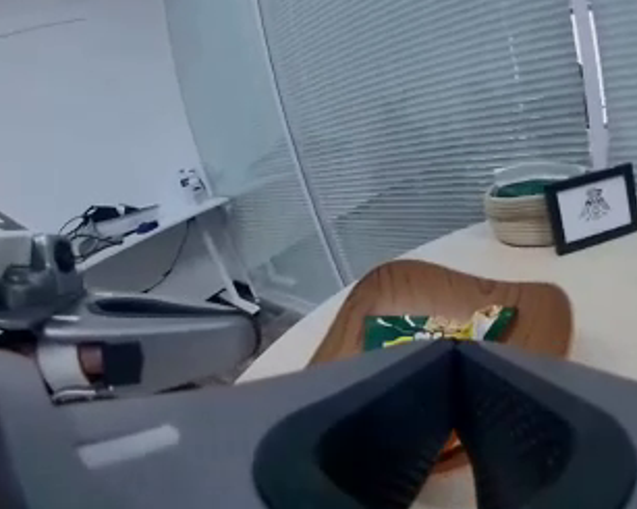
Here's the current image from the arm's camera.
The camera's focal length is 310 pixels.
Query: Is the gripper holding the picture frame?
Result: No, it stands on the table.
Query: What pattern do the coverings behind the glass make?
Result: Narrow horizontal stripes
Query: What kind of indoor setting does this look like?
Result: Office
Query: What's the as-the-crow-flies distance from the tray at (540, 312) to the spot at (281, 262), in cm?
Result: 169.1 centimeters
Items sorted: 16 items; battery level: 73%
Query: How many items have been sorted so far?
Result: So far, 16 items have been sorted.
